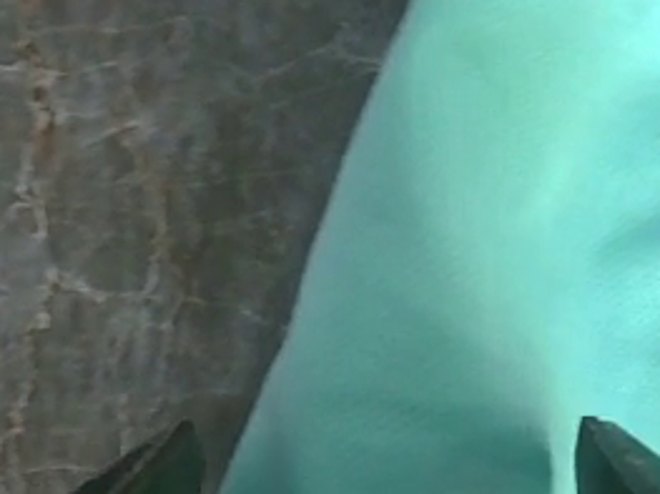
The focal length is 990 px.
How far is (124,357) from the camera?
0.16 metres

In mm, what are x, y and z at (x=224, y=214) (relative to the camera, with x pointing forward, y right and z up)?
(166, -17, 5)

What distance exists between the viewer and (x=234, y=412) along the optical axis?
6.51 inches

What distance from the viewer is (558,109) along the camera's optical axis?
0.518ft

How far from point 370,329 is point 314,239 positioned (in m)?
0.03

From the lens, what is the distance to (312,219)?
0.17 meters

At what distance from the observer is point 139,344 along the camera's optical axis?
16.3 cm

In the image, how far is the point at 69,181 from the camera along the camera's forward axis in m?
0.16

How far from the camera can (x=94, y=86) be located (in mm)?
163

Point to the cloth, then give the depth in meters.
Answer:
(580, 214), 0.164 meters

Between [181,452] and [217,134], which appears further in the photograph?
[217,134]

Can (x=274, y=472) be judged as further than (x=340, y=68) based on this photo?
No

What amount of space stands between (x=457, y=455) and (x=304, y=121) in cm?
6.2

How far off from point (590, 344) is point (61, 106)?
3.75 inches

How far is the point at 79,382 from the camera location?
0.528 ft

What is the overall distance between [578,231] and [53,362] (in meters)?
0.09

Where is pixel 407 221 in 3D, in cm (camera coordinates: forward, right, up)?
(14.7, 1.2, 0.4)
